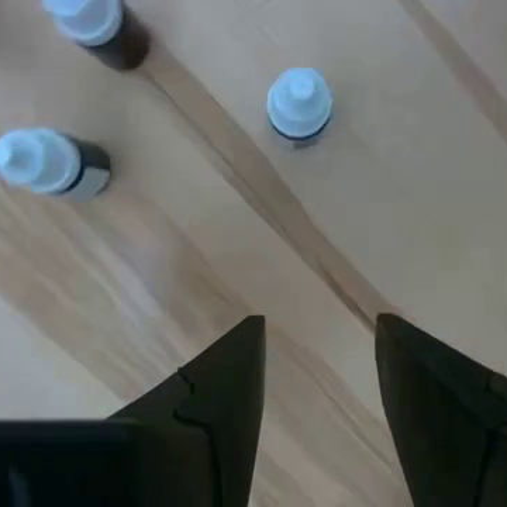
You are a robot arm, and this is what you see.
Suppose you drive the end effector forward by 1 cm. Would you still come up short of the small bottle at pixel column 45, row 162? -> yes
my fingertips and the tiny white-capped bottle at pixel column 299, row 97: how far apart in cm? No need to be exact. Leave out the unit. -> 7
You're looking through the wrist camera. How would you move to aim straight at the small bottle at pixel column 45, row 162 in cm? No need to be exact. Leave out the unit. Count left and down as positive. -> (7, -4)
